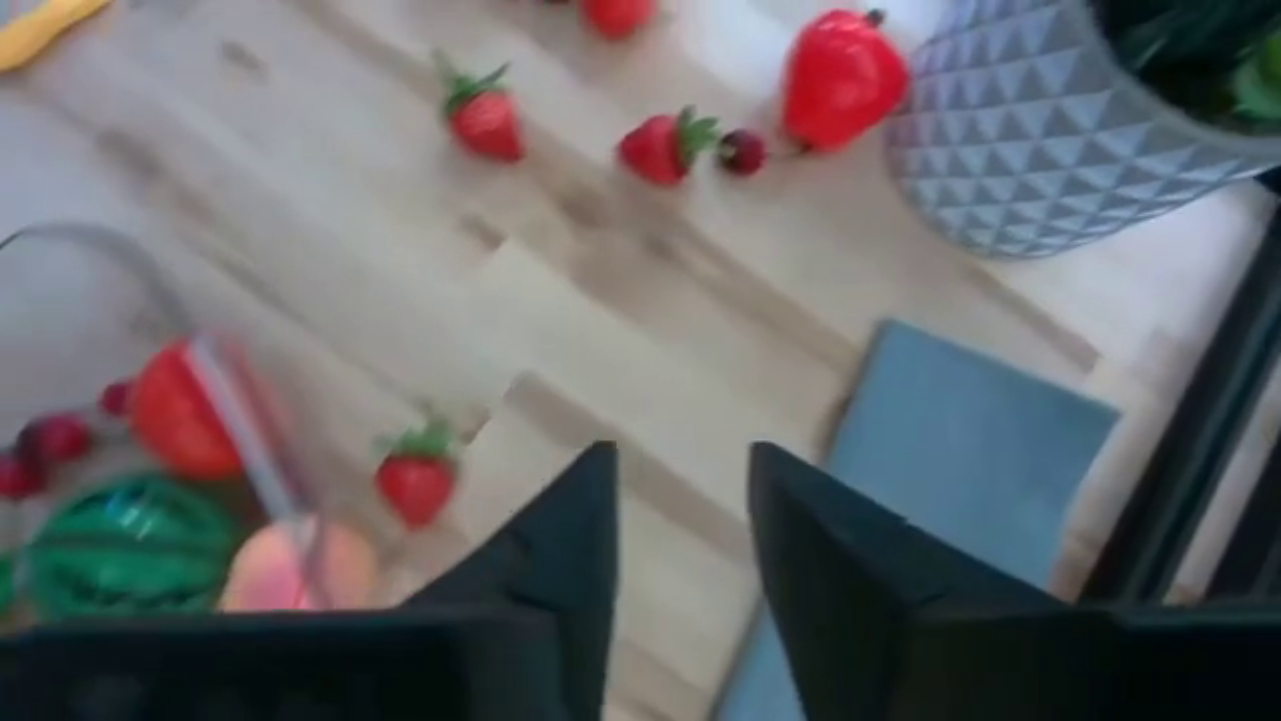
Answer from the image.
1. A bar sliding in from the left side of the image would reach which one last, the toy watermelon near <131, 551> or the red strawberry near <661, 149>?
the red strawberry
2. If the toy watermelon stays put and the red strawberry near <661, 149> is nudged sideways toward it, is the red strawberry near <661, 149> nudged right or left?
left
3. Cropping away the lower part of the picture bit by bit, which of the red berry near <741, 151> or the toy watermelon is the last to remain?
the red berry
